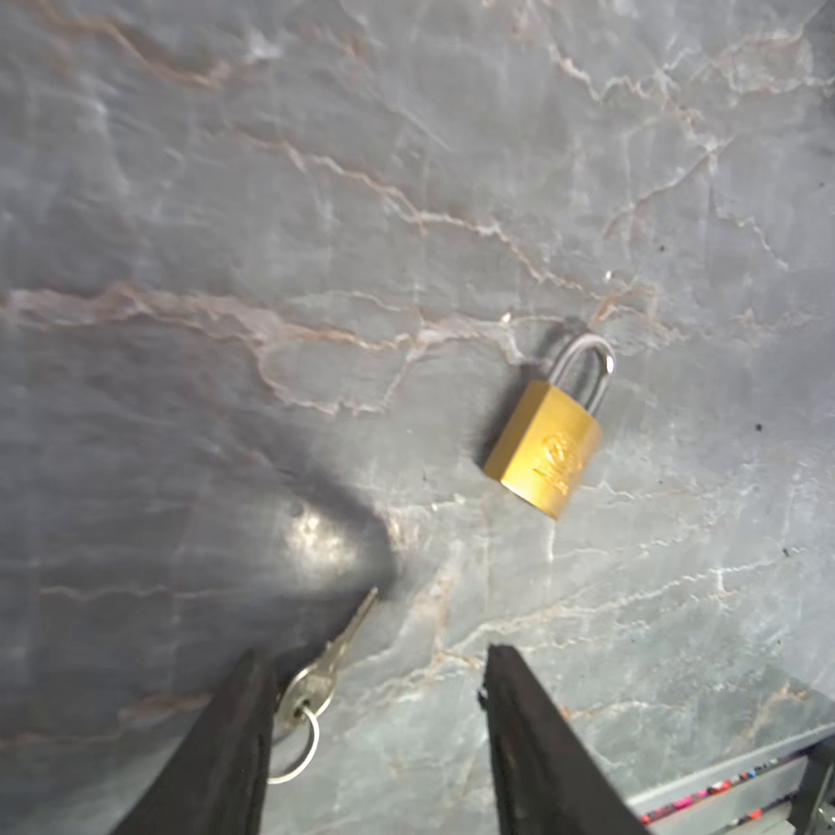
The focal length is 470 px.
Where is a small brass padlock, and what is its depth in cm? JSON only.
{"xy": [550, 439], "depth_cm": 10.8}
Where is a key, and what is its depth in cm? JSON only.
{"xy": [313, 685], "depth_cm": 10.6}
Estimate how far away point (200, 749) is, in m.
0.07
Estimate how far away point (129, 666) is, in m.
0.09
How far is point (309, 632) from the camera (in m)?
0.10
